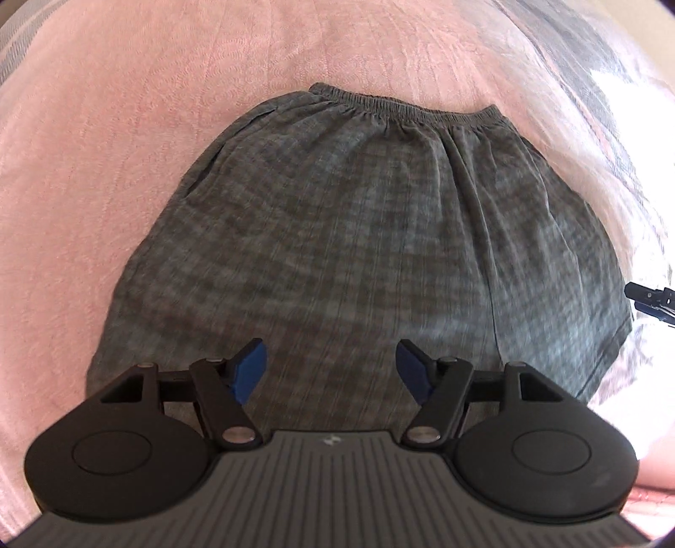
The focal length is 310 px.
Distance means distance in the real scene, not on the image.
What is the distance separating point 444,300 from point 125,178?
0.27m

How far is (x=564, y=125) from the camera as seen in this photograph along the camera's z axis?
365 millimetres

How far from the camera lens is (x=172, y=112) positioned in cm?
23.8

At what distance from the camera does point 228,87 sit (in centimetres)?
25.8

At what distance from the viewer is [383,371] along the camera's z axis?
19.0 cm

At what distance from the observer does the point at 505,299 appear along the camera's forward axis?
22.1cm

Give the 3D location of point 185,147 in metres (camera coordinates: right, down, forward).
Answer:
(-0.121, -0.103, 0.229)

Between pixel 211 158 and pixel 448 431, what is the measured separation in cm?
24.3

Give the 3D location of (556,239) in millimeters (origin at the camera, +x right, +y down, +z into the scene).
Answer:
(230, -31, 258)

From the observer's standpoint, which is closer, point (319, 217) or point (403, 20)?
point (319, 217)

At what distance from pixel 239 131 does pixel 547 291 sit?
0.31 m

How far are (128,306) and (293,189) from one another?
5.70 inches

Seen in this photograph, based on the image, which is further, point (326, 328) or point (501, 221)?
point (501, 221)

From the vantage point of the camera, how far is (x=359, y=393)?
7.20 inches

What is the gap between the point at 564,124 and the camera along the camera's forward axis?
0.37 m

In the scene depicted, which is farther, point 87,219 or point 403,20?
point 403,20

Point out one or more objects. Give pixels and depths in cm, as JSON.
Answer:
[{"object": "shorts", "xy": [359, 236], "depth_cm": 22.1}, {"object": "blanket", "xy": [106, 127], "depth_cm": 22.2}]

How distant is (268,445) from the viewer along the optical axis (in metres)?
0.06
